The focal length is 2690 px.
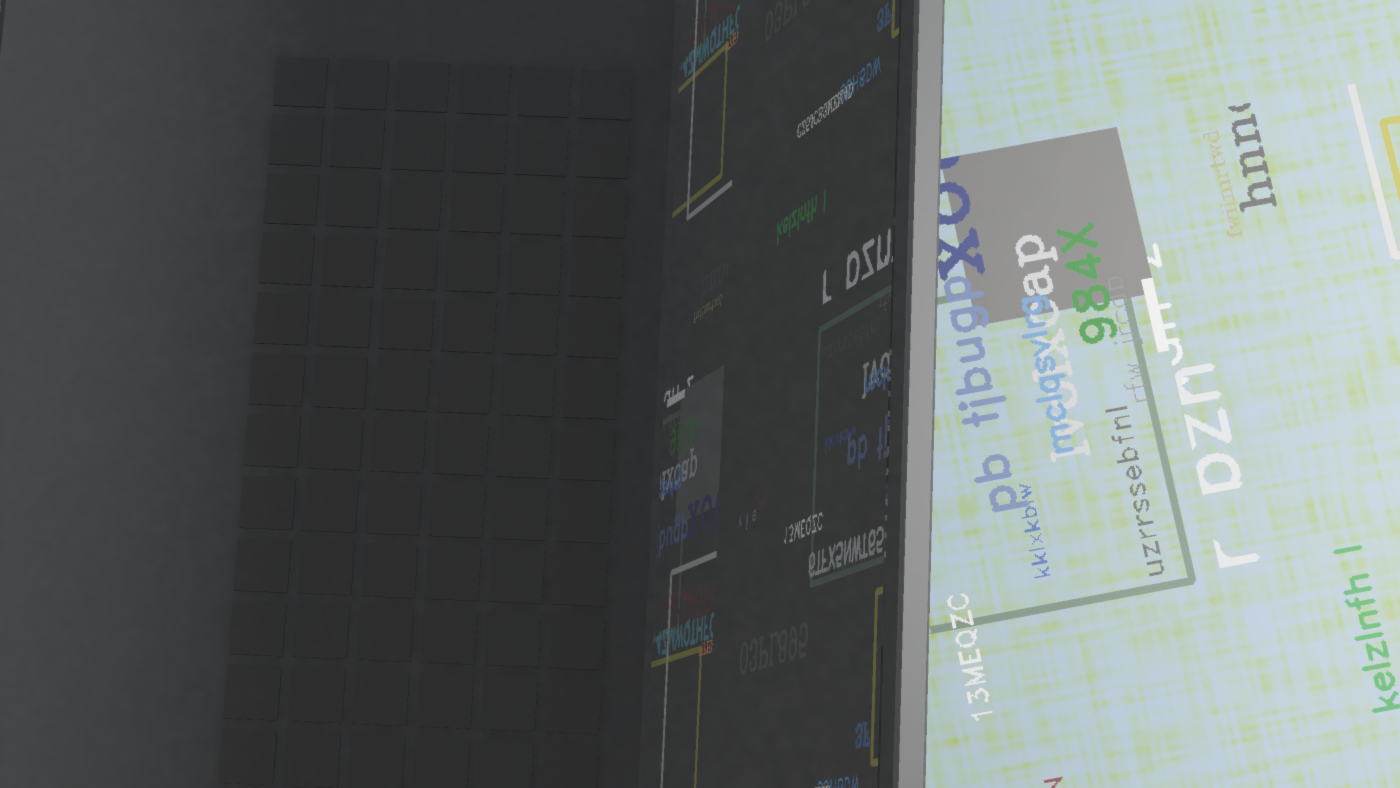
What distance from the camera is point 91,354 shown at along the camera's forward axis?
81.8 centimetres

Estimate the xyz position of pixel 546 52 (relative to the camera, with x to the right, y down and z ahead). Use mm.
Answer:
(-48, -107, 840)

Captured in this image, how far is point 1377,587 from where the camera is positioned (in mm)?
816

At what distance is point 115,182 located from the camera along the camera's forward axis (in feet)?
2.724

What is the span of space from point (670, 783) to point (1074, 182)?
23.2 centimetres

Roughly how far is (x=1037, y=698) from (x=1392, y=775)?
0.108 meters

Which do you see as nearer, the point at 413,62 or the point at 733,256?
the point at 733,256

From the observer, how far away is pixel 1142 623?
2.668ft

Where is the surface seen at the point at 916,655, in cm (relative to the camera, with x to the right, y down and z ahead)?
(4.9, 6.0, 61.4)

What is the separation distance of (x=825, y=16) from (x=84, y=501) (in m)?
0.274

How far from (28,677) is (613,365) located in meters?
0.197

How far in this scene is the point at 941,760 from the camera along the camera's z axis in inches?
31.66

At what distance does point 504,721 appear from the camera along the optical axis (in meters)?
0.794

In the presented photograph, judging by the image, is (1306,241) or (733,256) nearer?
(733,256)

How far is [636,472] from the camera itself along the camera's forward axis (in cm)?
81.1

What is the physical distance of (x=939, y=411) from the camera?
0.827 m
